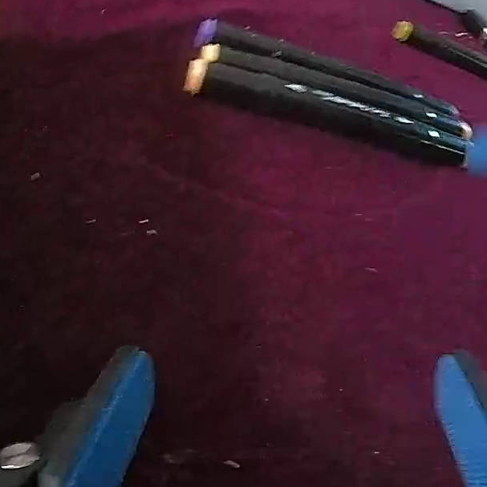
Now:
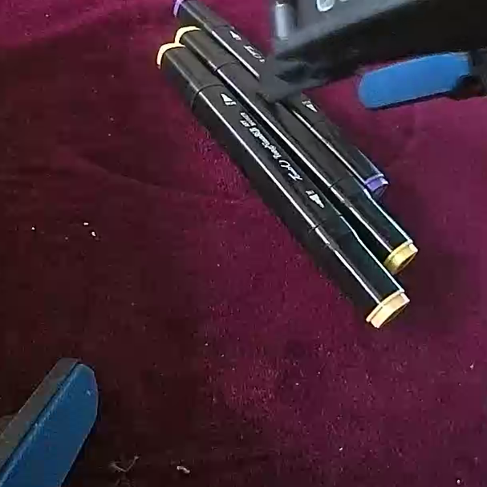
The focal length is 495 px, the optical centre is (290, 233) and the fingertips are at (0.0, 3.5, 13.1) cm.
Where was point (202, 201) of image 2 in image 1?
[257, 207]
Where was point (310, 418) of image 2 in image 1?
[351, 422]
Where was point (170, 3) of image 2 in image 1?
[222, 11]
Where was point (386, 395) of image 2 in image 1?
[419, 407]
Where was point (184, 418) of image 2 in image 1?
[235, 415]
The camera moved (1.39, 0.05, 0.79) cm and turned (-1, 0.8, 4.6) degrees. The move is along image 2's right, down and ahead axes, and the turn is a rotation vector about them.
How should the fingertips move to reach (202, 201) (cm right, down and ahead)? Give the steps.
Match in image 1: (257, 207)
Lens distortion: small
Corrected for the turn = (257, 207) rotated by (1, -0.8, -4.6) degrees = (248, 201)
Parallax in x = 248 - 202 = 46 px
Pixels from centre = 248 - 290 = -42 px
Depth = (focal length * move right - pixels from centre * move ahead) / parallax = (495 * 1.39 - (-42) * 0.79) / 46 = (688.05 - (-33.18)) / 46 = 721.23 / 46 = 15.7 cm
Right of the camera = (x - centre x) * depth / focal length = (202 - 290) * 15.7 / 495 = -2.8 cm
Down from the camera = (y - centre y) * depth / focal length = (201 - 233) * 15.7 / 495 = -1.0 cm
Offset = (right, down, depth) - fingertips = (-2.8, -1.0, 15.7) - (0.0, 3.5, 13.1) = (-2.8, -4.5, 2.6) cm
Is that point where the fingertips would close? no
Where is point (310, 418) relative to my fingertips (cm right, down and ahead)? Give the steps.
Match in image 1: (351, 422)
Lens distortion: large, but it has little effect on this depth
Corrected for the turn = (351, 422) rotated by (1, -0.8, -4.6) degrees = (358, 407)
Parallax in x = 358 - 310 = 48 px
Pixels from centre = 358 - 290 = 68 px
Depth = (focal length * move right - pixels from centre * move ahead) / parallax = (495 * 1.39 - 68 * 0.79) / 48 = (688.05 - 53.72) / 48 = 634.33 / 48 = 13.2 cm
Right of the camera: about 0.5 cm
Down from the camera: about 5.2 cm
Offset = (right, down, depth) - fingertips = (0.5, 5.2, 13.2) - (0.0, 3.5, 13.1) = (0.5, 1.7, 0.1) cm
Is that point where the fingertips would close? maybe
